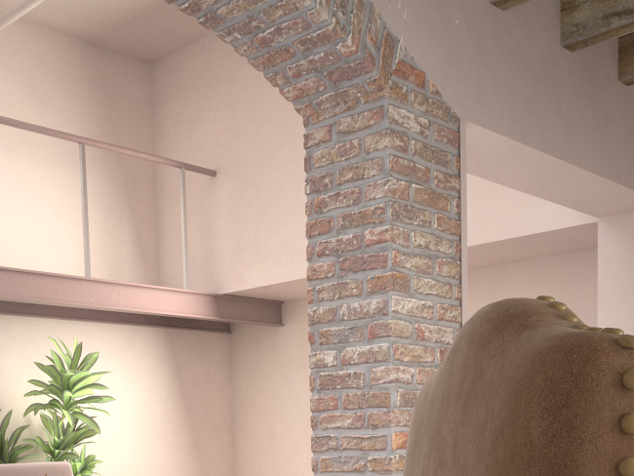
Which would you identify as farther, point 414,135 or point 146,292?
point 146,292

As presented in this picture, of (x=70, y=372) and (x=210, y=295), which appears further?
(x=210, y=295)

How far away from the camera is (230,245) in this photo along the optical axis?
7323 mm

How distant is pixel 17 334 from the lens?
6784 mm

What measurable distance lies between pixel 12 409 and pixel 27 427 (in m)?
0.44

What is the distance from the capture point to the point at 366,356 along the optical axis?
3095mm

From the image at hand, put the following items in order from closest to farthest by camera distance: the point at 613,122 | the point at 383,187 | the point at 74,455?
the point at 383,187 < the point at 613,122 < the point at 74,455

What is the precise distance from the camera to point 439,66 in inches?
135

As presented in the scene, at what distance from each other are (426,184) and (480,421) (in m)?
2.59

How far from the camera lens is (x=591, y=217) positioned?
16.9 feet

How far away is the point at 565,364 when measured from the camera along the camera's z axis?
66 cm

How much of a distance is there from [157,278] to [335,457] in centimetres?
503

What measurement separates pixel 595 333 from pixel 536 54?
135 inches

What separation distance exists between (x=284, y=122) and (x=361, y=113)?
382 cm

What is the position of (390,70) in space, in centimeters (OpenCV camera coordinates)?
(25, -53, 323)

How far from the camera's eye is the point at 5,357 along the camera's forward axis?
6672 mm

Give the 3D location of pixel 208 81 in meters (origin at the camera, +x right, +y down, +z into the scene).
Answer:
(-0.86, -1.18, 7.74)

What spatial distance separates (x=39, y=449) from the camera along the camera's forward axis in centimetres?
669

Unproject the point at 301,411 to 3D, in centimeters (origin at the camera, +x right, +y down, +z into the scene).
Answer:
(-13, 143, 748)

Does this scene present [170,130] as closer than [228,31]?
No

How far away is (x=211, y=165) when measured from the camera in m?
7.60

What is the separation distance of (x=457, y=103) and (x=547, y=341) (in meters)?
2.86

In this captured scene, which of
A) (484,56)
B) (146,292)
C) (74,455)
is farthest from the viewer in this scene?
(146,292)
